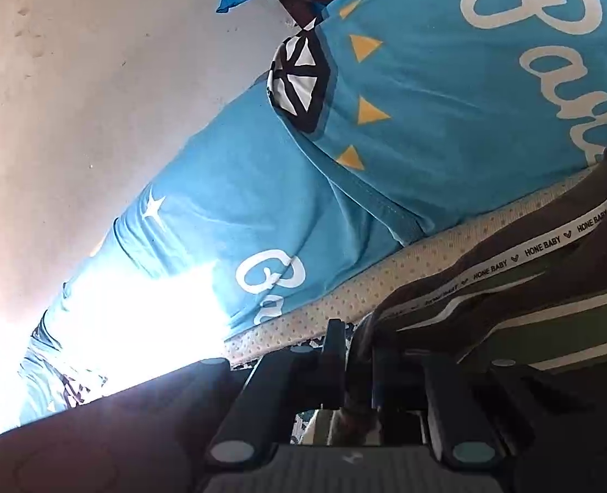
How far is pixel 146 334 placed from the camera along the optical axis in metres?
0.510

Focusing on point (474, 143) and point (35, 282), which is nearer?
point (474, 143)

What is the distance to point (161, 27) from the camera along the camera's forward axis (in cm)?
105.8

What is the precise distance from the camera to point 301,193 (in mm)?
308

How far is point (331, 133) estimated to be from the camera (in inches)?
10.64

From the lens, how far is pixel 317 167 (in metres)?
0.279

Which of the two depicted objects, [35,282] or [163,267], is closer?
[163,267]

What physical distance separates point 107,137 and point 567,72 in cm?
102.7

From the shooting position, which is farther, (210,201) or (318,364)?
(210,201)

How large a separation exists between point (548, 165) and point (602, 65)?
7.6cm

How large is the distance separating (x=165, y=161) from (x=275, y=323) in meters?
0.816

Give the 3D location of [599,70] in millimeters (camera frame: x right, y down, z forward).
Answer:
(174, -106, 181)

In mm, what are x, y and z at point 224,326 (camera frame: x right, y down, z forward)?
(-86, 85, 429)

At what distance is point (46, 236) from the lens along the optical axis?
0.840 meters

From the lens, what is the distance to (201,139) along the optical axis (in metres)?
0.344

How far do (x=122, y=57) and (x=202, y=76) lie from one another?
0.837ft

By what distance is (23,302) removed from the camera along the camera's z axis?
2.586 feet
